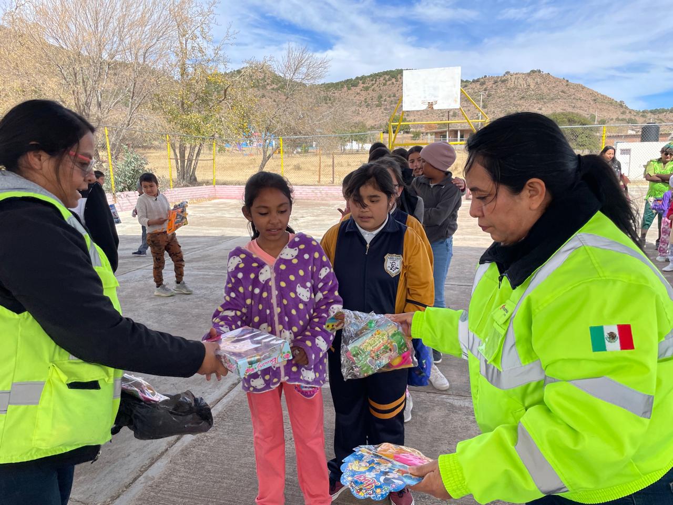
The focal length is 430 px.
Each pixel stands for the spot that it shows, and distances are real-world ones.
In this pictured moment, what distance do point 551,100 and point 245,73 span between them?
2328 inches

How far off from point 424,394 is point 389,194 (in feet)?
5.78

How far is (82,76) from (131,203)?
7.14m

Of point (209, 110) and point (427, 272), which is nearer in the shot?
point (427, 272)

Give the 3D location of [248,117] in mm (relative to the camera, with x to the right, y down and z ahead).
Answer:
(-4321, -6657, 21359)

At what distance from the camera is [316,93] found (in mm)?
30188

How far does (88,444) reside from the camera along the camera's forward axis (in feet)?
4.26

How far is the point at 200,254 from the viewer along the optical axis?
823cm

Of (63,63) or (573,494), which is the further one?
(63,63)

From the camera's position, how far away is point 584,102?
222 ft

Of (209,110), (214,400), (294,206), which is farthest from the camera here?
(209,110)

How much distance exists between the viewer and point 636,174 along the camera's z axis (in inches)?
843

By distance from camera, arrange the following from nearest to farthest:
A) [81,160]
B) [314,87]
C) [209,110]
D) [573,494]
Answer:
[573,494] → [81,160] → [209,110] → [314,87]

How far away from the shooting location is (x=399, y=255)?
2.37 meters

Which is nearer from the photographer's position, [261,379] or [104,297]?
[104,297]

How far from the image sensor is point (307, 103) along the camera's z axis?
2711 centimetres

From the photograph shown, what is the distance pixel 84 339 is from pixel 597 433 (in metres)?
1.28

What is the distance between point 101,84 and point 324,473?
1975 centimetres

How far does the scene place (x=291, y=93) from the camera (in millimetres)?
25391

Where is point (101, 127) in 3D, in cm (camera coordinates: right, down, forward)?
(-760, -404, 1398)

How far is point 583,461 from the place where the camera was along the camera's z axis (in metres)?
0.90

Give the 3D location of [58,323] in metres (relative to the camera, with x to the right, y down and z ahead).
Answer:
(-0.75, 0.19, 1.16)

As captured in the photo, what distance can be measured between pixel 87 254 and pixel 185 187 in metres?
17.7
